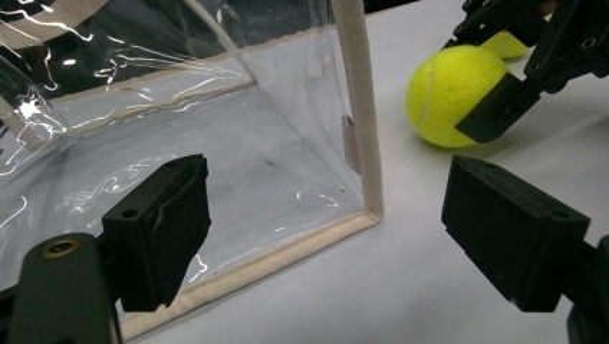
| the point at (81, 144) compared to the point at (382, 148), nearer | the point at (382, 148) |
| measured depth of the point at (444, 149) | 23.0 cm |
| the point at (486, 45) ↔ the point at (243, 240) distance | 31.0 cm |
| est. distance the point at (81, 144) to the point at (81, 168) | 4.8 cm |
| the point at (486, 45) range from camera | 31.7 cm |
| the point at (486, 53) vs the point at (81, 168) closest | the point at (486, 53) |
